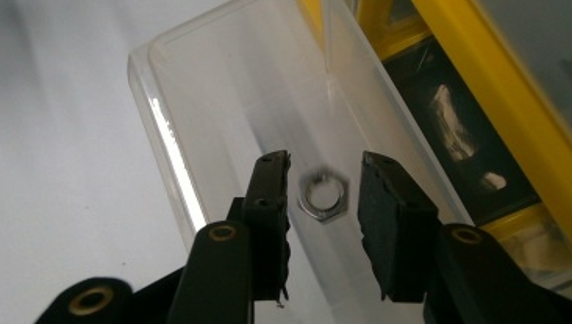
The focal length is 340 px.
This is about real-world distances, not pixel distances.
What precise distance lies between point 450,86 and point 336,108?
70mm

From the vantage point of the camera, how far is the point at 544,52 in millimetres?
83

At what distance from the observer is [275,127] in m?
0.215

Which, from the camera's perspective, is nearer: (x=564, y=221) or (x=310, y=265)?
(x=564, y=221)

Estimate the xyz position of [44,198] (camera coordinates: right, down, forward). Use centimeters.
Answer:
(-16.0, 2.4, 22.6)

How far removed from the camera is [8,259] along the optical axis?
22.0 cm

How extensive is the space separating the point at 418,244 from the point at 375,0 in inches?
4.70

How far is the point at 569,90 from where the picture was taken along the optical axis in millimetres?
80

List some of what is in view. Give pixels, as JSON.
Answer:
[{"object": "silvery hexagonal steel nut", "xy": [322, 194]}]

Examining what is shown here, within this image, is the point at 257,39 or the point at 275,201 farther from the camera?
the point at 257,39

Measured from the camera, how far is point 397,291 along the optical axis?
7.7 cm

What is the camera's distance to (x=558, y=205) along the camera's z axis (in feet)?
0.274

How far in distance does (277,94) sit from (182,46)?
0.334ft

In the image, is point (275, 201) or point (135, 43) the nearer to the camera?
point (275, 201)

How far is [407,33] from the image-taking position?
0.190 meters

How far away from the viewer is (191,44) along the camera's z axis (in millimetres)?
125

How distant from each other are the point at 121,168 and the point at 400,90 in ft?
0.609

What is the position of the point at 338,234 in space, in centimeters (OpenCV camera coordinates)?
(3.0, 4.1, 19.6)
